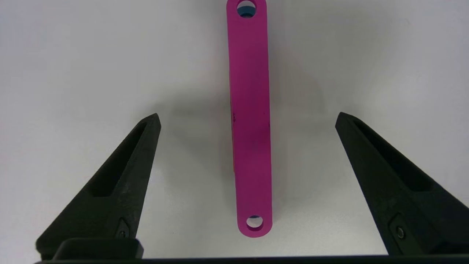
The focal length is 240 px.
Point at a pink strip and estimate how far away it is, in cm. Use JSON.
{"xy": [251, 121], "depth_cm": 11.4}
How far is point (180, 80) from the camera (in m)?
0.134
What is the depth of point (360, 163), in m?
0.100
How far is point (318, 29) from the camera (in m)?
0.131
